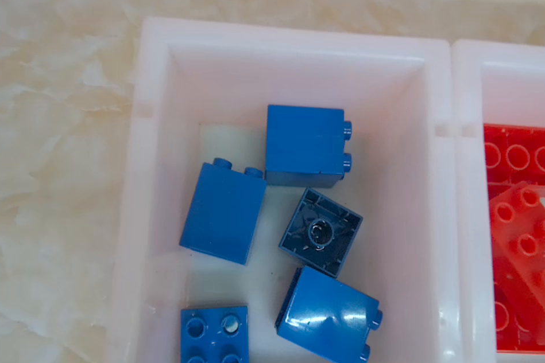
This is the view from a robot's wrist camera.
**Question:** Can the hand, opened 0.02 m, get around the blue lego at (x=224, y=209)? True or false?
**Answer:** False

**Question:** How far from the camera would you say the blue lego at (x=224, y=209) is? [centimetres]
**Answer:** 17.9

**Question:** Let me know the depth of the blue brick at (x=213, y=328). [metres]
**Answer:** 0.180

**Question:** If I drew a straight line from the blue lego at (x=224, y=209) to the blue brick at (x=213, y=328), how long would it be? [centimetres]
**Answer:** 5.3

